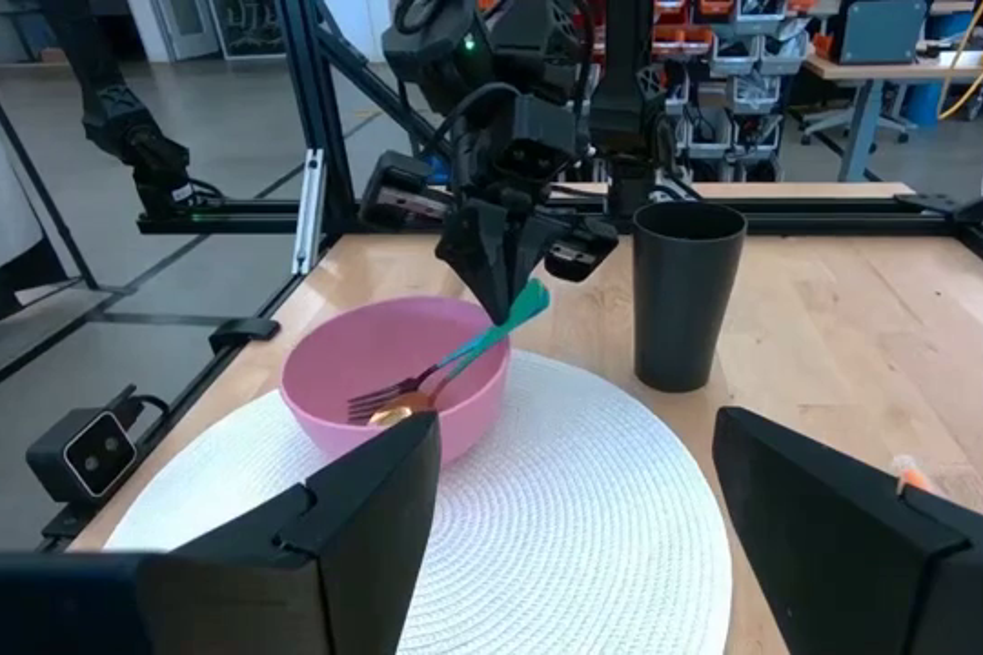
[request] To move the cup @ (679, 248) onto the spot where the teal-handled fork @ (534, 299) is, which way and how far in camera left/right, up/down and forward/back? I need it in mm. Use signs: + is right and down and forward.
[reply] (-95, 33, 2)
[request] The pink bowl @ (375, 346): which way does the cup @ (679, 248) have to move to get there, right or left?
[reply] left
